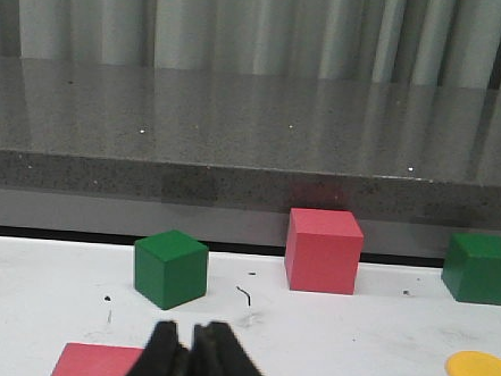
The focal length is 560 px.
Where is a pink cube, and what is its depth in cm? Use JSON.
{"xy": [325, 240], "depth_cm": 49.5}
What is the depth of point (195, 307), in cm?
48.3
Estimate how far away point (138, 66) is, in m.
1.12
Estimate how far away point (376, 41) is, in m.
1.09
